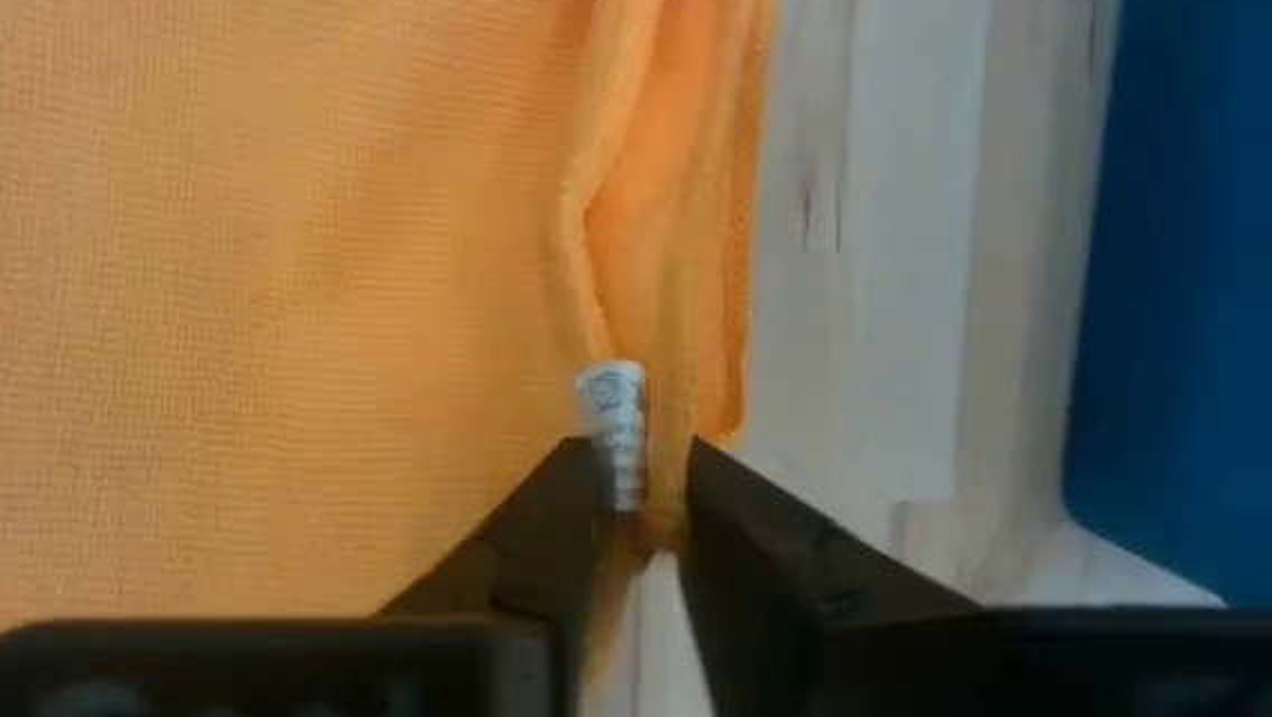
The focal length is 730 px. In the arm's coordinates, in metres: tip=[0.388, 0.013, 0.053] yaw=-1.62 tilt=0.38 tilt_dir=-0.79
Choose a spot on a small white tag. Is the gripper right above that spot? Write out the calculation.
Small white tag: at (616, 429)
Spot straight below the gripper: (626, 461)
Gap right in the image ≈ -0.002 m
Gap up in the image ≈ 0.006 m
Image right, in the arm's axes = (cos(yaw), sin(yaw)) = (cos(-1.62), sin(-1.62)) = (-0.049, -0.999)
Image up, in the arm's axes = (-sin(yaw), cos(yaw)) = (0.999, -0.049)
Move = gap right × image right + gap up × image up = -0.002 × (-0.049, -0.999) + 0.006 × (0.999, -0.049) = (0.006, 0.002) m
Goal = tip + move = (0.388, 0.013) + (0.006, 0.002) = (0.394, 0.015) m
Distance to move = √(0.006² + 0.002²) = 0.006 m
Lined up (within 0.02 m)? 0.006 < 0.02, so yes
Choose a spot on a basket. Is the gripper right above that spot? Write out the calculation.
Basket: at (1183, 247)
Spot straight below the gripper: (626, 461)
Gap right in the image ≈ 0.174 m
Gap up in the image ≈ 0.037 m
Image right, in the arm's axes = (cos(yaw), sin(yaw)) = (cos(-1.62), sin(-1.62)) = (-0.049, -0.999)
Image up, in the arm's axes = (-sin(yaw), cos(yaw)) = (0.999, -0.049)
Move = gap right × image right + gap up × image up = 0.174 × (-0.049, -0.999) + 0.037 × (0.999, -0.049) = (0.028, -0.176) m
Goal = tip + move = (0.388, 0.013) + (0.028, -0.176) = (0.416, -0.163) m
Distance to move = √(0.028² + (-0.176)²) = 0.178 m
Lined up (within 0.02 m)? 0.178 ≥ 0.02, so no
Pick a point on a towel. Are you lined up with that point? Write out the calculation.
Towel: at (245, 225)
Spot straight below the gripper: (626, 461)
Gap right in the image ≈ -0.060 m
Gap up in the image ≈ 0.037 m
Image right, in the arm's axes = (cos(yaw), sin(yaw)) = (cos(-1.62), sin(-1.62)) = (-0.049, -0.999)
Image up, in the arm's axes = (-sin(yaw), cos(yaw)) = (0.999, -0.049)
Move = gap right × image right + gap up × image up = -0.060 × (-0.049, -0.999) + 0.037 × (0.999, -0.049) = (0.040, 0.058) m
Goal = tip + move = (0.388, 0.013) + (0.040, 0.058) = (0.428, 0.071) m
Distance to move = √(0.040² + 0.058²) = 0.070 m
Lined up (within 0.02 m)? 0.070 ≥ 0.02, so no
